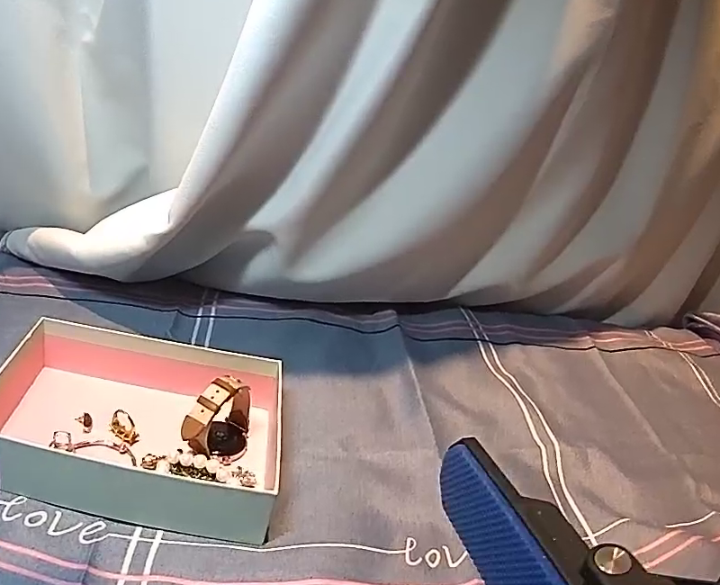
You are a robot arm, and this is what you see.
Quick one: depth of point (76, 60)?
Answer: about 481mm
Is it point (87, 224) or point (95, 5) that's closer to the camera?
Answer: point (95, 5)
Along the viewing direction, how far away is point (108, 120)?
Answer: about 529mm
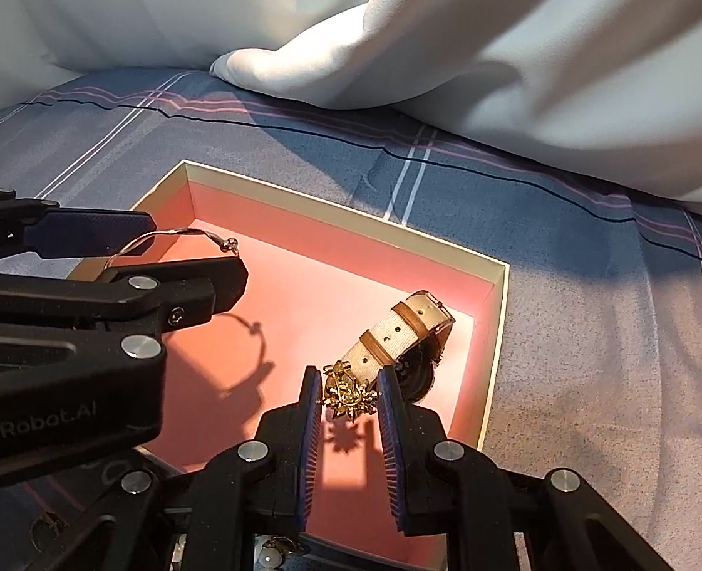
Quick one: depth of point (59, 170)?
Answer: about 292mm
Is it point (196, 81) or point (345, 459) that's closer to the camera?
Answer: point (345, 459)
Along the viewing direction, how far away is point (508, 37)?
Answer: about 182mm
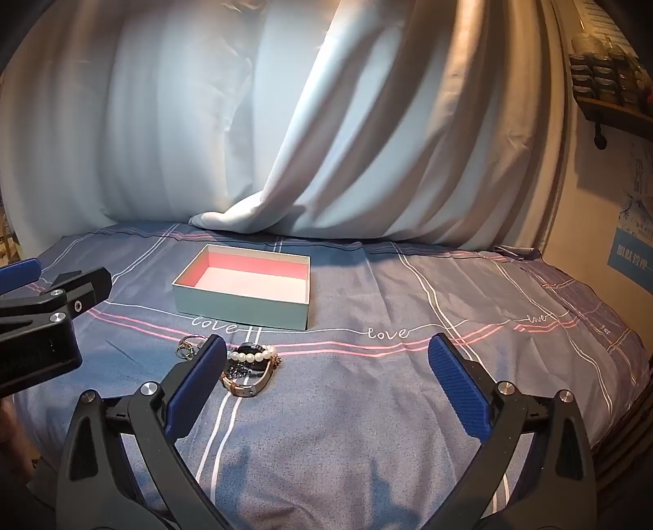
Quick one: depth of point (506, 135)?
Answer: about 509mm
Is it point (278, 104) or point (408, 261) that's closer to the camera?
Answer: point (278, 104)
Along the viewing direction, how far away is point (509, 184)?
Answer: about 609mm
